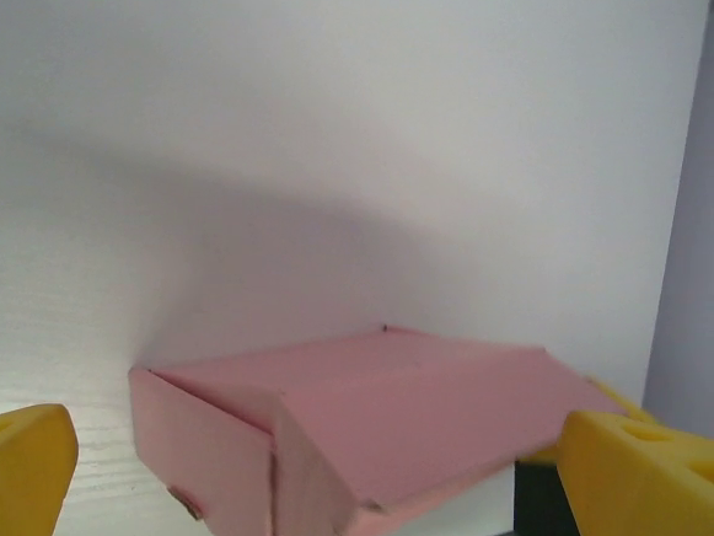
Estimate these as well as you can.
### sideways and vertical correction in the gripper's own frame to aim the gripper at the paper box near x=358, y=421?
Right 9 mm, down 24 mm.

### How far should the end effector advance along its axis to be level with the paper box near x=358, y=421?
28 mm.

